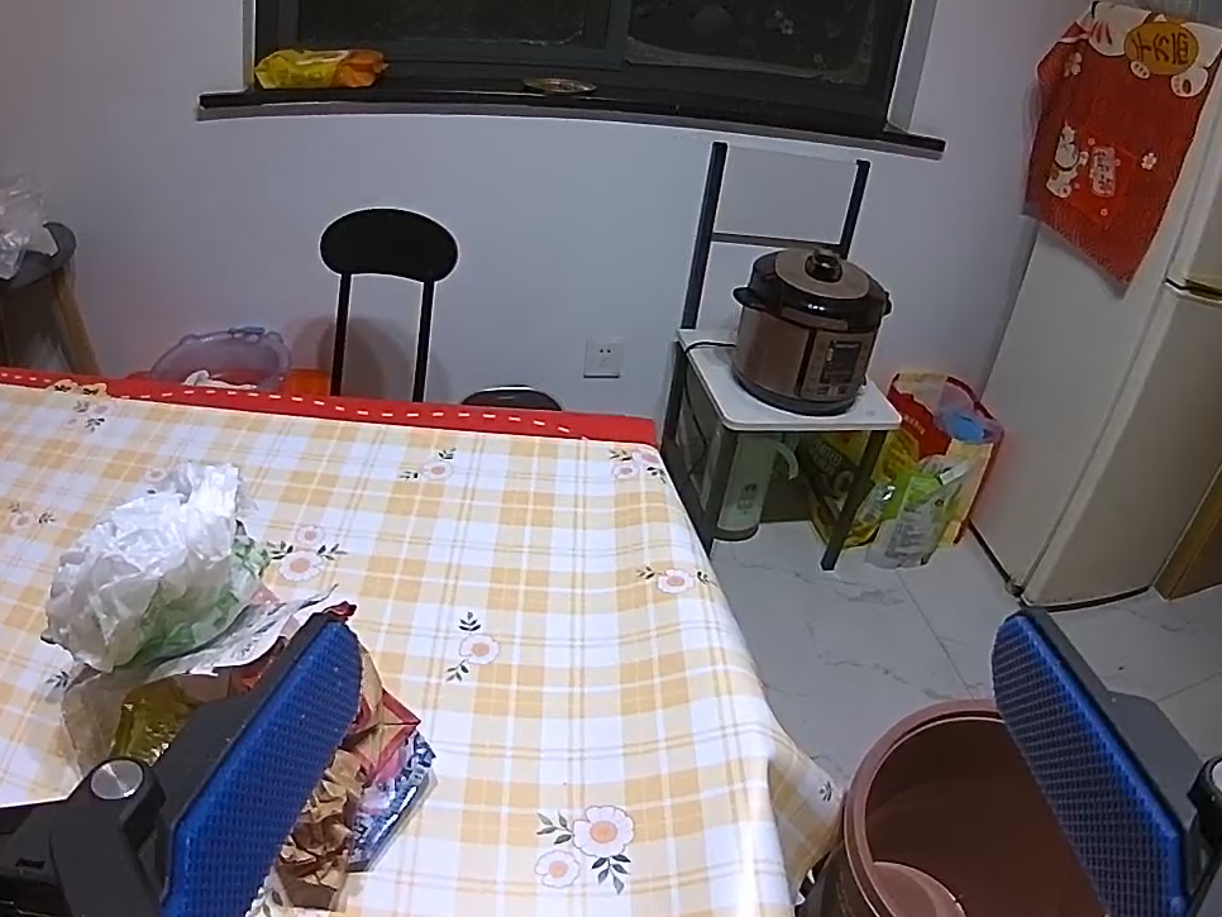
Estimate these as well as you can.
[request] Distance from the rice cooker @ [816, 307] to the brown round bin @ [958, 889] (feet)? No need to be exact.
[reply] 3
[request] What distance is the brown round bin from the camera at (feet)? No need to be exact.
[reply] 2
